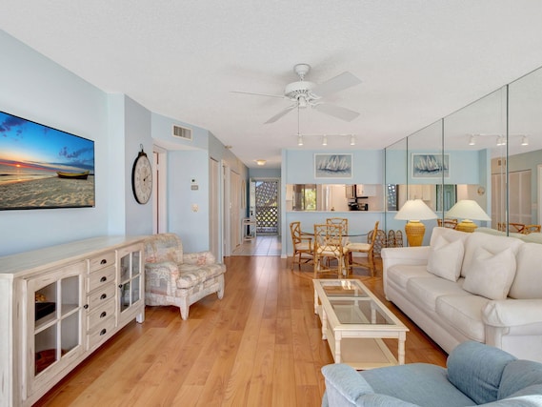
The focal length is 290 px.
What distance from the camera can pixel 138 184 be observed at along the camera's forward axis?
3.62m

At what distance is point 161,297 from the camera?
322 cm

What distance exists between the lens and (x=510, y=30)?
78.4 inches

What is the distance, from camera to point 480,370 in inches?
45.9

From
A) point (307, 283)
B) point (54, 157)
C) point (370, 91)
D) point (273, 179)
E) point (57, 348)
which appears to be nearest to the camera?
point (57, 348)

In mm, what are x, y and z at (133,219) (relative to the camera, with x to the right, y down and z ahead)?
(-1623, 192, 3546)

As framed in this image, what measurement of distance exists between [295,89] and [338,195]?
4589mm

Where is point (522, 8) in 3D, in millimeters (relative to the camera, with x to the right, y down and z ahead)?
(1568, -1217, 1765)

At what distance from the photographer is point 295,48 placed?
7.46 feet

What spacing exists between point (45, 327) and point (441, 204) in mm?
4696

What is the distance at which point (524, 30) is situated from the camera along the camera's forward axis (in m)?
2.00

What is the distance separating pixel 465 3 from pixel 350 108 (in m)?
1.96

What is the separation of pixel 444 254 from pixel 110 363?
315cm

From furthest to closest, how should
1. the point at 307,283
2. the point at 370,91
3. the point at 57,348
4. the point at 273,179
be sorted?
1. the point at 273,179
2. the point at 307,283
3. the point at 370,91
4. the point at 57,348

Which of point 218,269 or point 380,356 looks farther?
point 218,269

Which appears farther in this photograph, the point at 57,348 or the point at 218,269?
the point at 218,269

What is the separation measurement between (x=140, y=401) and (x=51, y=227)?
5.30 feet

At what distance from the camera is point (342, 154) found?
21.7ft

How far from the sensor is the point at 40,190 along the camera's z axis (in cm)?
238

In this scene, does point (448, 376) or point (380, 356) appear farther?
point (380, 356)

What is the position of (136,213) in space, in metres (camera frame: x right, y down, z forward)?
(-1.62, 0.11, 3.62)

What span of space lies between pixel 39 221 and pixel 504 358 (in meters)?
3.11

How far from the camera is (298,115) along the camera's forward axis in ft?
13.4
